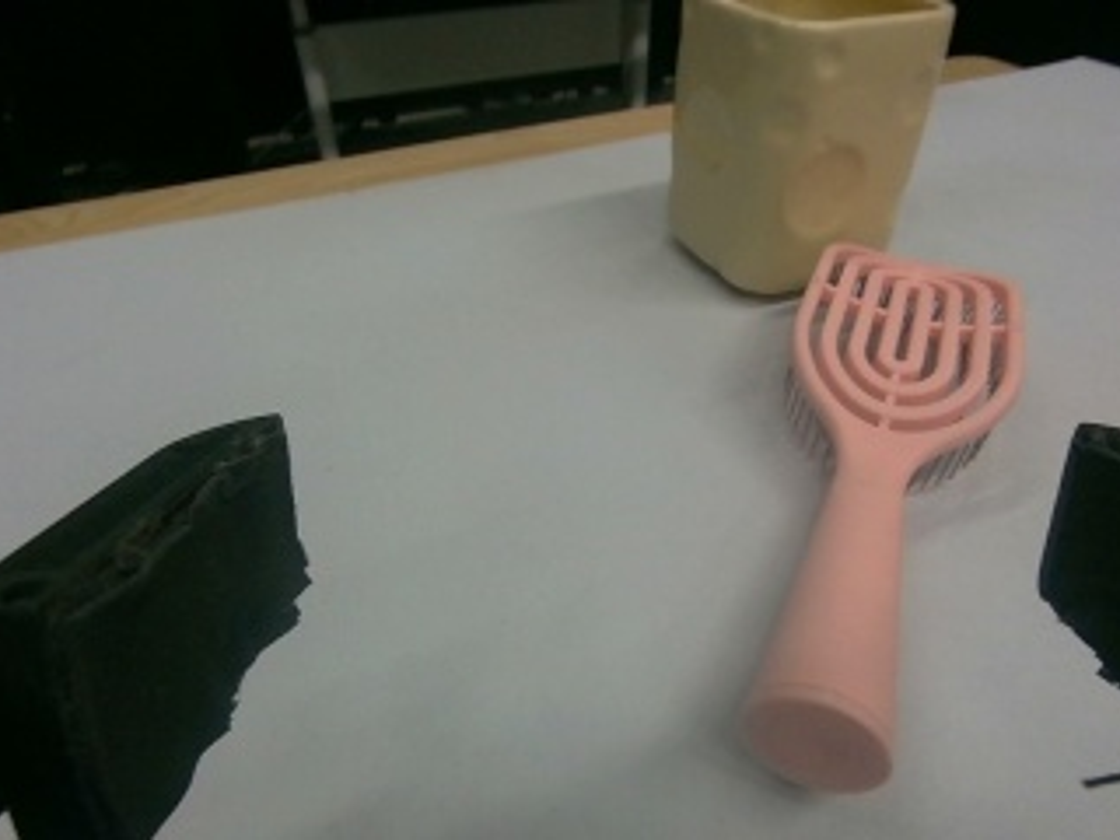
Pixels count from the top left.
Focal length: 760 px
In the picture, does the path from the handle to the cream-coloured square cup go down or up? Return JSON.
Answer:
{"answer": "up"}
Does the handle come in narrower than 0.05m? Return JSON.
Answer:
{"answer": true}
What is the depth of the handle relative to the cream-coloured square cup, as seen from the camera: closer or farther? Return JSON.
Answer:
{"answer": "closer"}
If the camera stays put, does the cream-coloured square cup need to go right or left to end up horizontally centred? Return JSON.
Answer:
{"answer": "left"}
